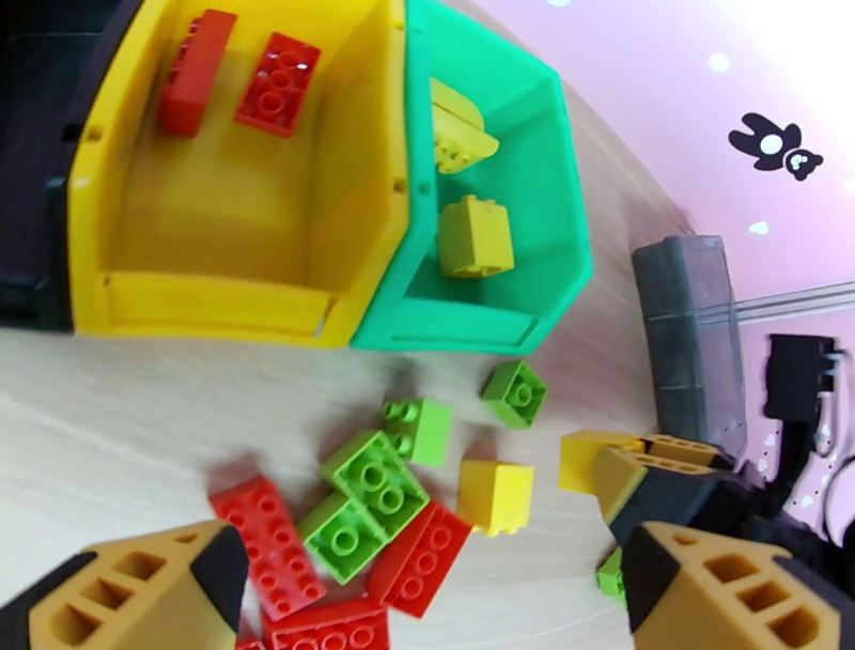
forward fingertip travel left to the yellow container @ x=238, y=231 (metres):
0.14
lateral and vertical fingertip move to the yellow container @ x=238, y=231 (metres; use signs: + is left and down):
[0.09, -0.04]
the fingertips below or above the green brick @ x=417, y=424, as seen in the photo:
below
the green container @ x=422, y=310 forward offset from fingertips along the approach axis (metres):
0.13
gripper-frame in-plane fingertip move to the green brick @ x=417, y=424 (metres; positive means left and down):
[0.01, 0.05]
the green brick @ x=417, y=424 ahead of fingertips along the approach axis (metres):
0.11
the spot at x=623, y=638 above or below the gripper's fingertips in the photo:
below
